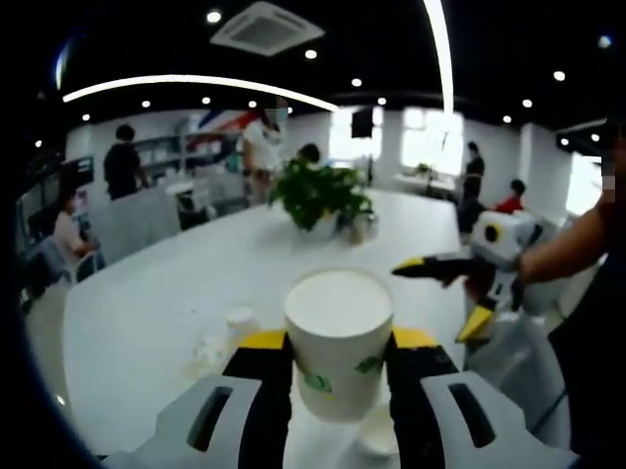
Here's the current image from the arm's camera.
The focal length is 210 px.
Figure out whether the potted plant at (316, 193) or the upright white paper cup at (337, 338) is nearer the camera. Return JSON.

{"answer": "upright white paper cup"}

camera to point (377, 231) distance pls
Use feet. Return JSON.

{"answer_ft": 2.9}

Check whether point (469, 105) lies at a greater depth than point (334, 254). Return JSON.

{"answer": true}

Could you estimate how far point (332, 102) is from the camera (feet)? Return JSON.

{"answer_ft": 16.4}

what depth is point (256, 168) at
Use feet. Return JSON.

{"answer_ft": 4.7}

